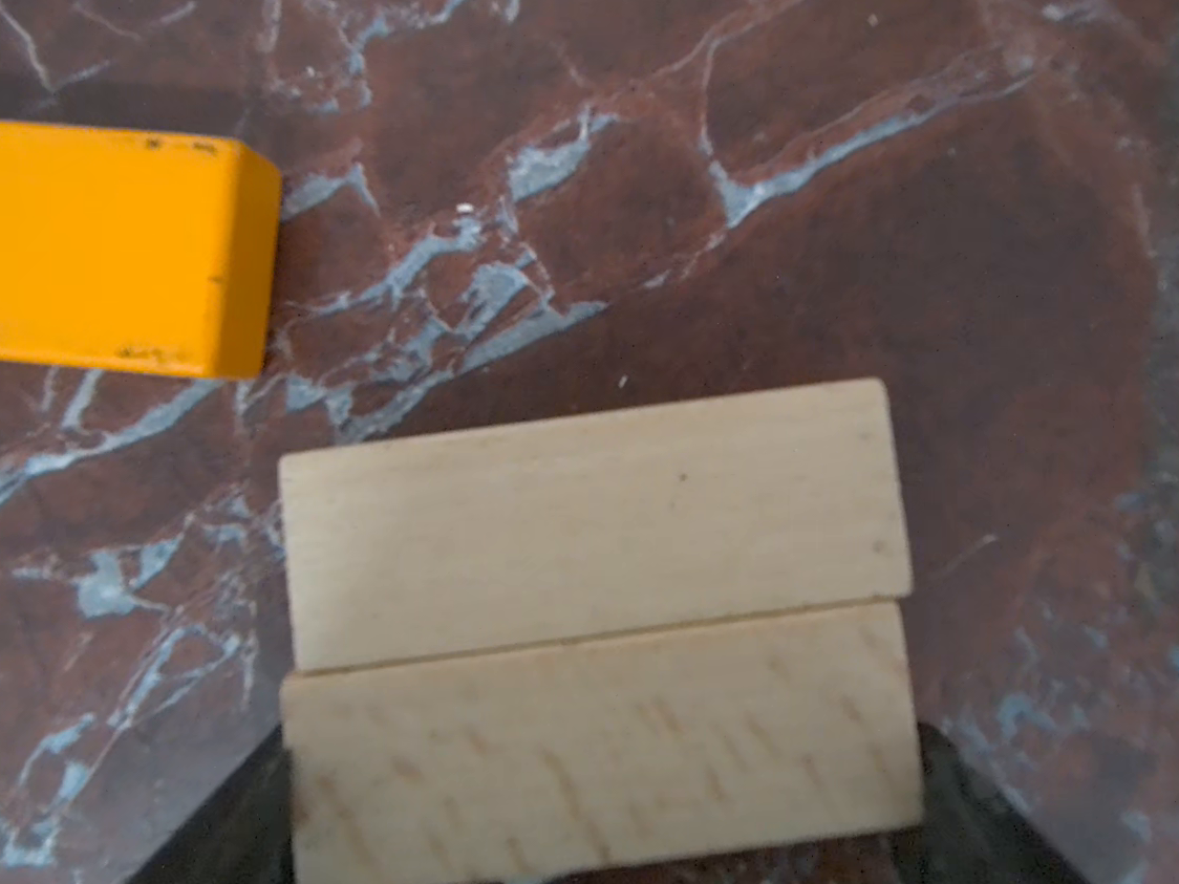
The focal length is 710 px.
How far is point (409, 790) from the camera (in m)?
0.084
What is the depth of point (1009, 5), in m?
0.105
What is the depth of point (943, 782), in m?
0.081
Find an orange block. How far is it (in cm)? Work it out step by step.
Pixel: (66, 245)
Endpoints: (14, 359), (35, 123)
Span in pixels = sqrt((35 - 14)^2 + (359 - 123)^2) = 237 px
Physical span ≈ 2.8 cm
Depth = focal length * physical span / span in pixels = 710 * 2.8 / 237 = 8.4 cm
